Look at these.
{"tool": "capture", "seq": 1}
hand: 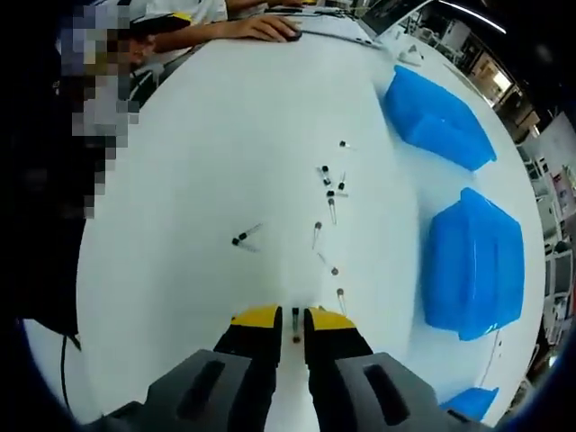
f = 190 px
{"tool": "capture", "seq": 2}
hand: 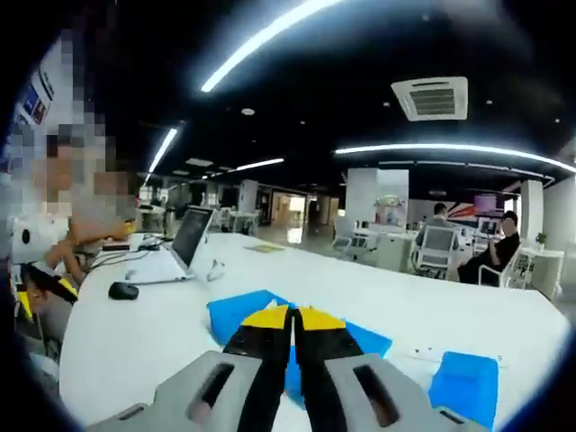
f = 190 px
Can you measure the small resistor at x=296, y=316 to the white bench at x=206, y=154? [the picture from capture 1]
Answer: My estimate is 15.6 centimetres.
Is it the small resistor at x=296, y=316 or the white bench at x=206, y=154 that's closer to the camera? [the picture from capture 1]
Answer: The small resistor is closer.
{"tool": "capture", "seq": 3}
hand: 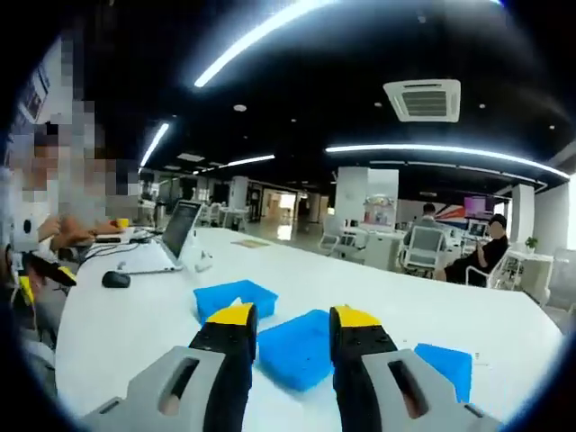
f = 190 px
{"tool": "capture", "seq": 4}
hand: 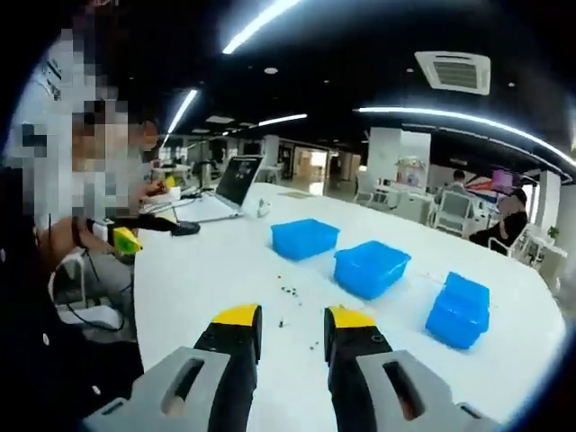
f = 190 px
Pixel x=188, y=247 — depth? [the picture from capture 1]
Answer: The camera is 13.0 centimetres from pixel x=188, y=247.
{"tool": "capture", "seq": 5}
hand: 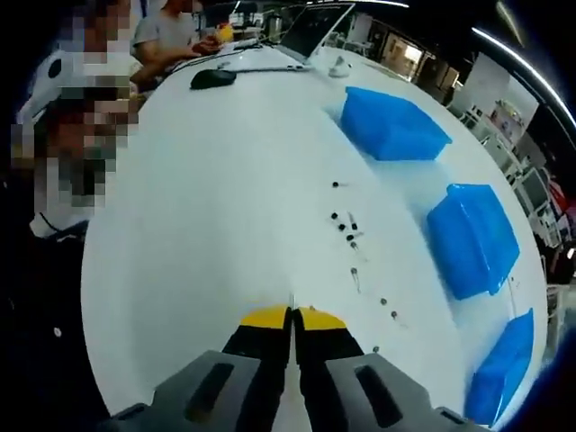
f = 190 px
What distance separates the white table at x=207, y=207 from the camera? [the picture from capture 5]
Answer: About 15.4 centimetres from the camera.
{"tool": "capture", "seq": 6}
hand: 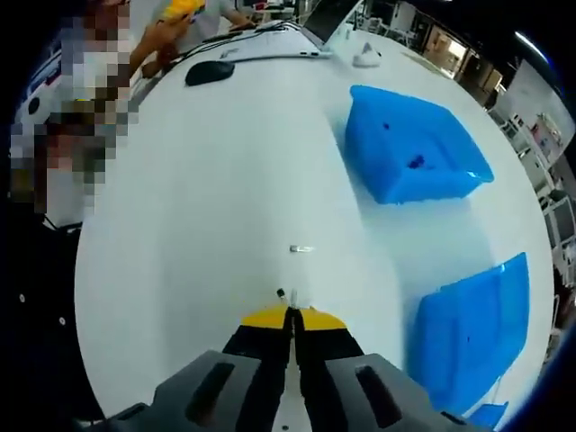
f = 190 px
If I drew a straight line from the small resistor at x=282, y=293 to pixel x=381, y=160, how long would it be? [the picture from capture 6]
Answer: Roughly 12.5 centimetres.
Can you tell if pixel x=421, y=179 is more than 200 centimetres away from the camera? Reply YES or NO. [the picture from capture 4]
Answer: YES
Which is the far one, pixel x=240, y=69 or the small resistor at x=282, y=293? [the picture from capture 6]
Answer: It's pixel x=240, y=69.
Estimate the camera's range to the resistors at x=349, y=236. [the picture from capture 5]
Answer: About 15.4 centimetres from the camera.
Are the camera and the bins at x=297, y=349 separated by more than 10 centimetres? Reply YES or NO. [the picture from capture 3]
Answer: YES
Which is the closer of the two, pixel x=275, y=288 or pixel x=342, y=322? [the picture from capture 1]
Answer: Pixel x=342, y=322.
